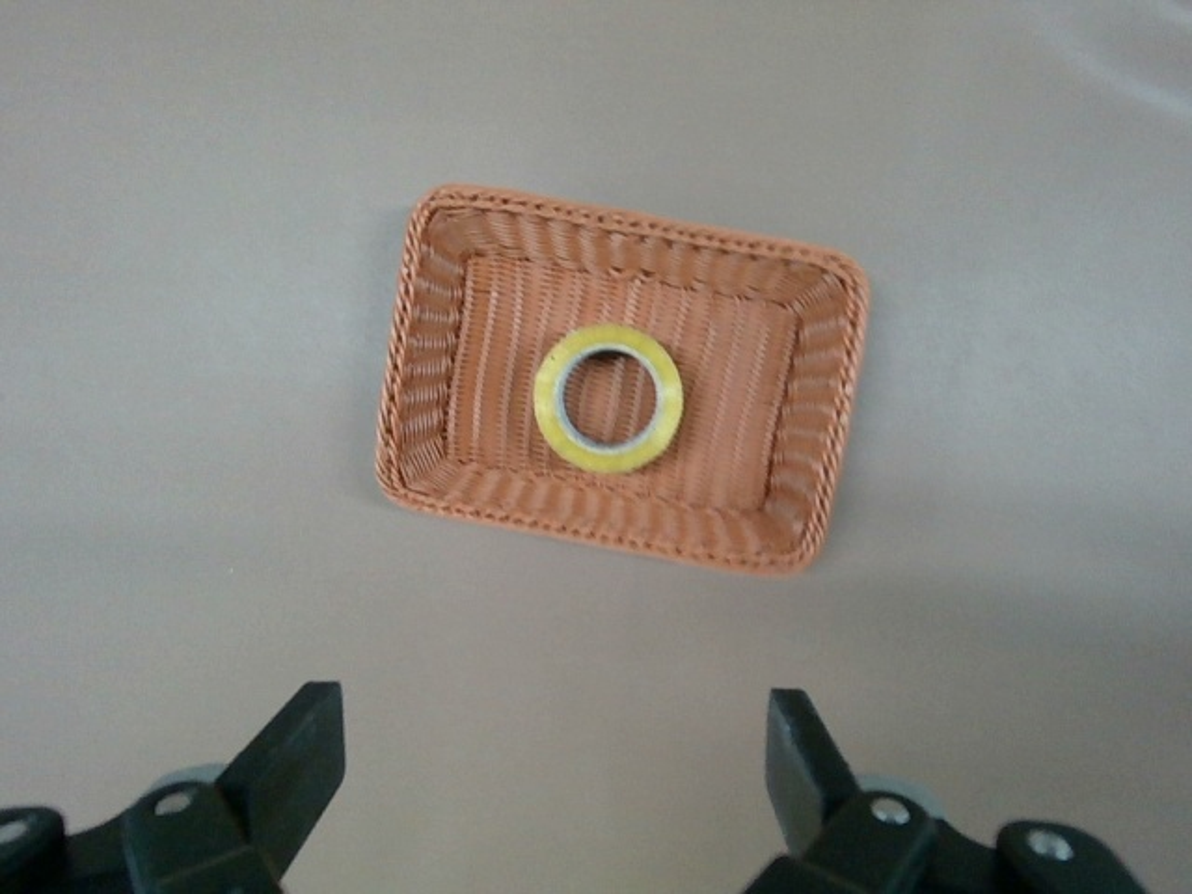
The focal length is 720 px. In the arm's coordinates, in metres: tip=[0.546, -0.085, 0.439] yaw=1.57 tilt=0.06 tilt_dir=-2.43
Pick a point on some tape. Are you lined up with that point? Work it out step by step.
Tape: pixel (568, 442)
Spot straight below the gripper: (609, 508)
Gap right in the image ≈ -0.031 m
Gap up in the image ≈ 0.054 m
Image right, in the arm's axes = (cos(yaw), sin(yaw)) = (cos(1.57), sin(1.57)) = (0.001, 1.000)
Image up, in the arm's axes = (-sin(yaw), cos(yaw)) = (-1.000, 0.001)
Move = gap right · image right + gap up · image up = -0.031 · (0.001, 1.000) + 0.054 · (-1.000, 0.001) = (-0.054, -0.031) m
New position = tip + move = (0.546, -0.085) + (-0.054, -0.031) = (0.492, -0.116) m
Distance to move = √((-0.054)² + (-0.031)²) = 0.062 m
Lined up (within 0.02 m)? 0.062 ≥ 0.02, so no
